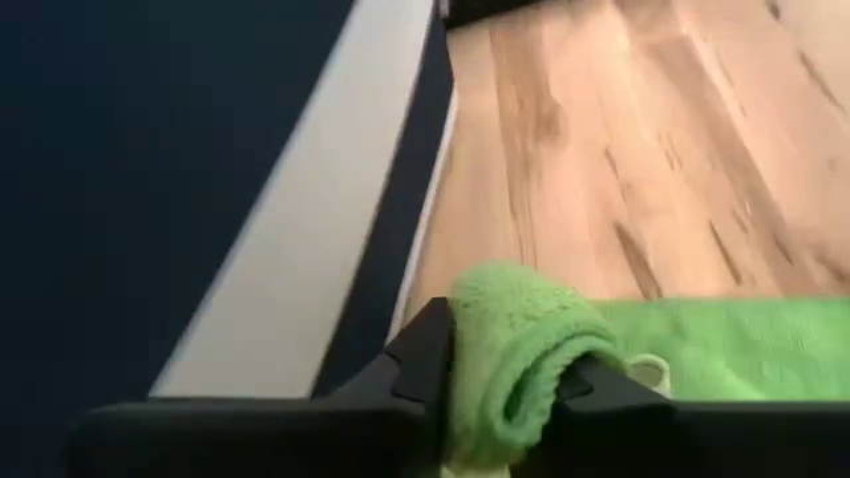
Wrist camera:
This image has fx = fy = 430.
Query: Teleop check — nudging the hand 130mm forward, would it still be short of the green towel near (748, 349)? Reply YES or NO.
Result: NO
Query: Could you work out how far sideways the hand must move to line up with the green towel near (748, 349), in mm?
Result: 132mm right
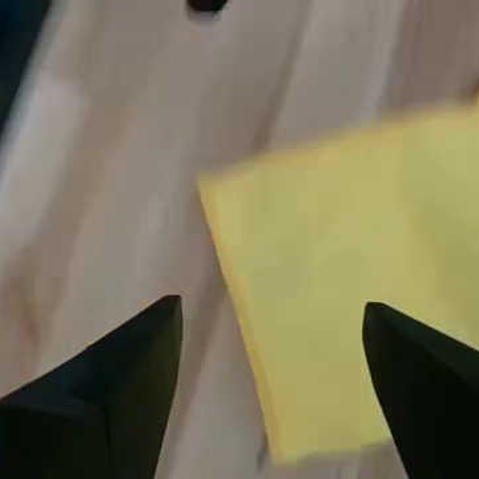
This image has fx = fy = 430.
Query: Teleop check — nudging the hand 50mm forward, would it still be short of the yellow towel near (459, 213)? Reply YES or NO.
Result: YES
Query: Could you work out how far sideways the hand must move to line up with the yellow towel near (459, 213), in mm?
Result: 101mm right
